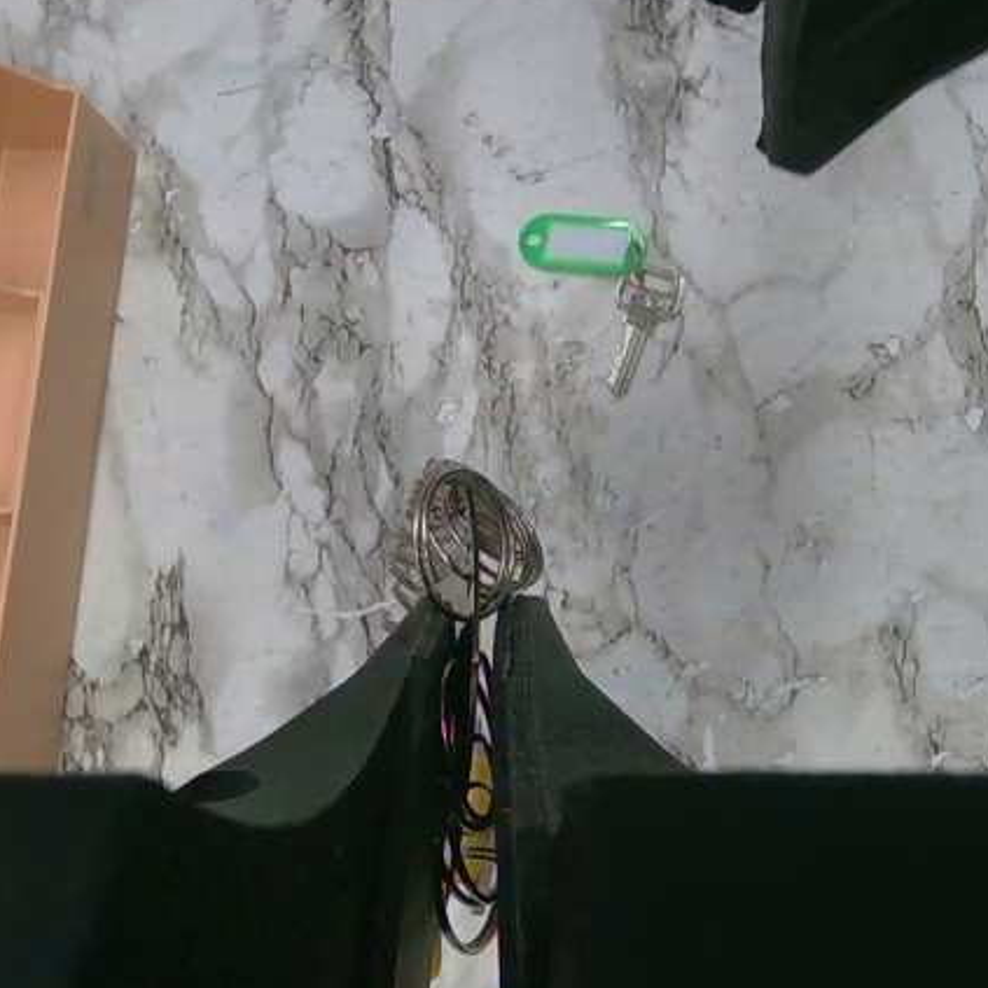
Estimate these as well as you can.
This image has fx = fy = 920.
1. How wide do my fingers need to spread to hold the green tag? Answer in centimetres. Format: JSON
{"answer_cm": 2.2}
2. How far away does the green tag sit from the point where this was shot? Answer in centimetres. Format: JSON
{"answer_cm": 35.2}
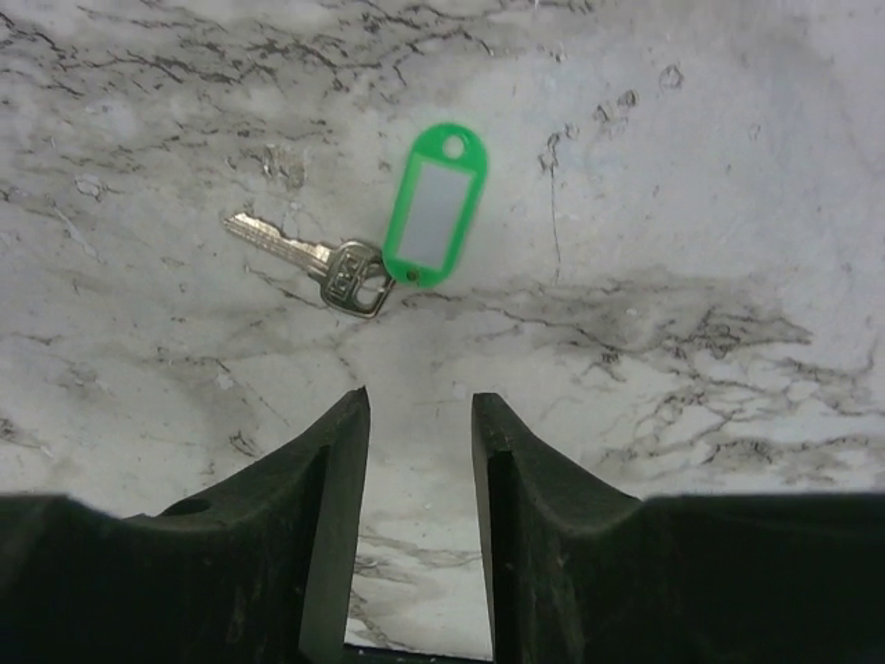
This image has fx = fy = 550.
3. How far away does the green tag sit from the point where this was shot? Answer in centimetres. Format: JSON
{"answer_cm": 15.4}
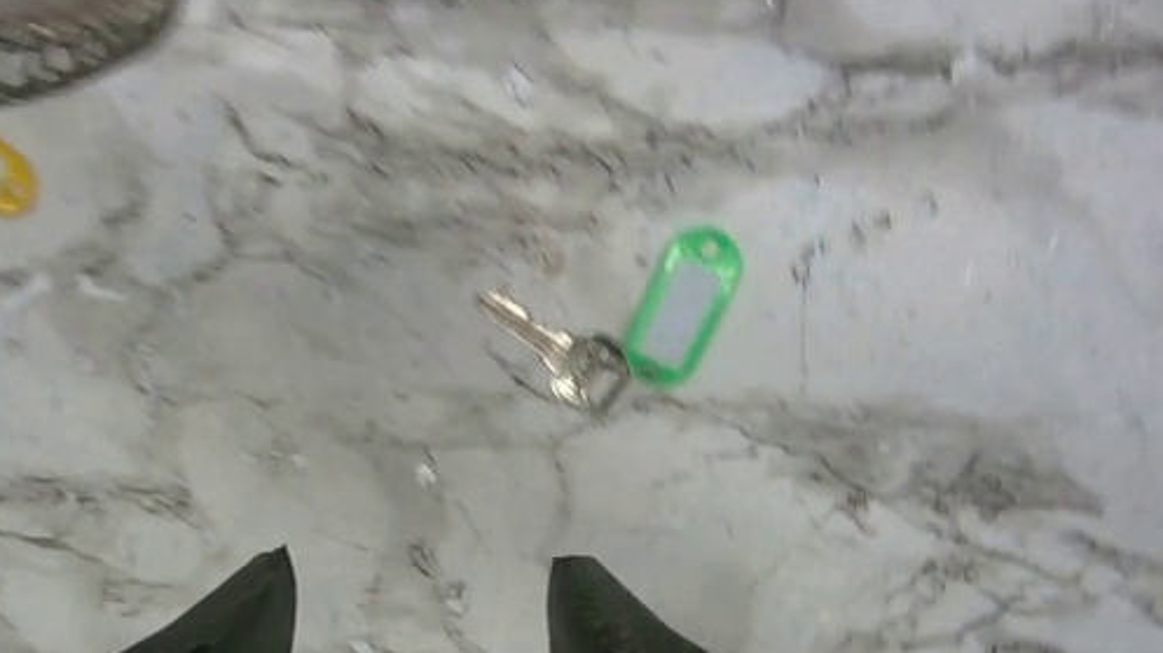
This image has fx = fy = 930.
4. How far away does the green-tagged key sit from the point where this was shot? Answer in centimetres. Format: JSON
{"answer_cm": 27.5}
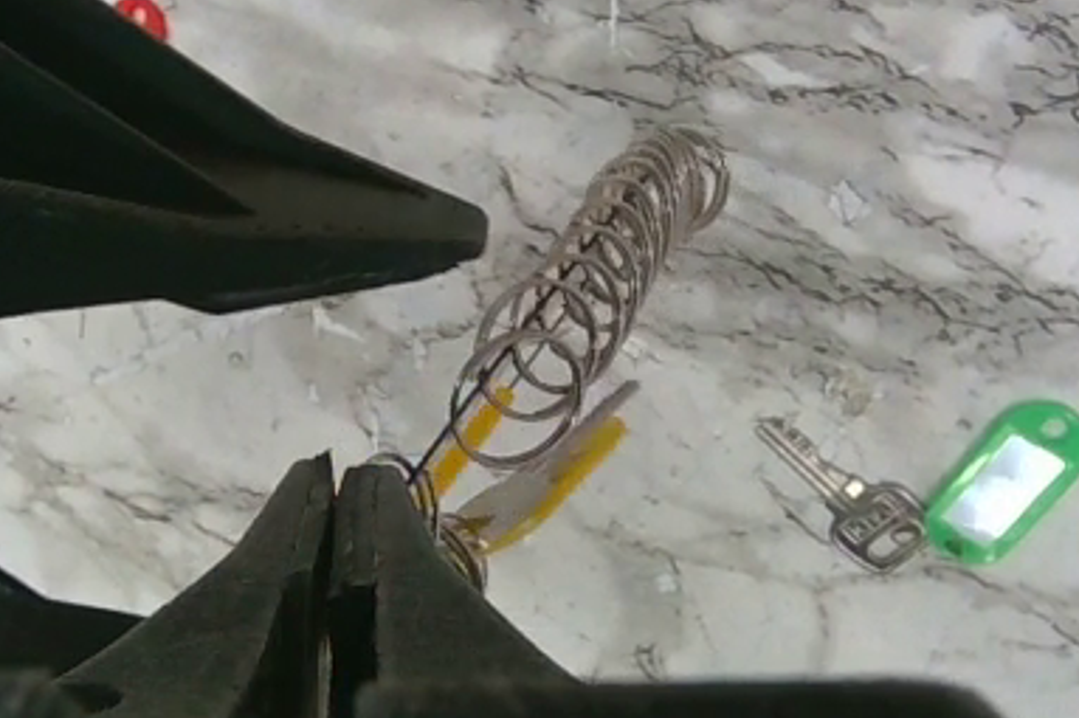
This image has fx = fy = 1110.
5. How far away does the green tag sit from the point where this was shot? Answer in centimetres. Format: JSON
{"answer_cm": 27.2}
